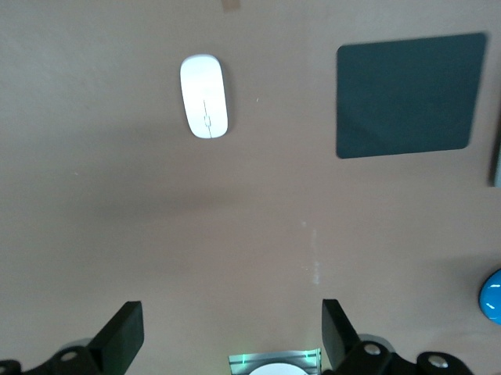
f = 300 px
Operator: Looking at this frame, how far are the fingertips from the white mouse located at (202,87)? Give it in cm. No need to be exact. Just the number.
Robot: 34
